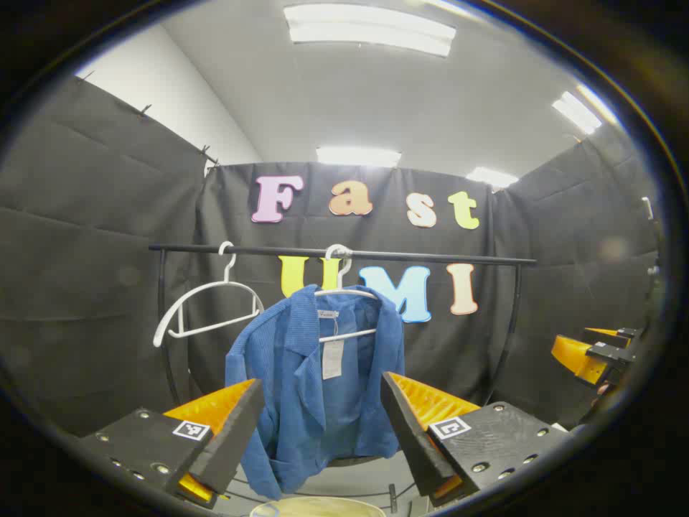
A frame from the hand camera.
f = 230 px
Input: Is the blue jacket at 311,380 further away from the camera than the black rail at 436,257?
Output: no
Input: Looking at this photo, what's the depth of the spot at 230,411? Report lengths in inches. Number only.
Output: 3.2
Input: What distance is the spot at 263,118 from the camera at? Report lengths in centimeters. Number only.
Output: 215.5
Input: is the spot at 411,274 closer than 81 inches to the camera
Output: yes
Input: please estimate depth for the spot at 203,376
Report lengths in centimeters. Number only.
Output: 88.5
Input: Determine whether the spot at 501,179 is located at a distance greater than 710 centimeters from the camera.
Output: no
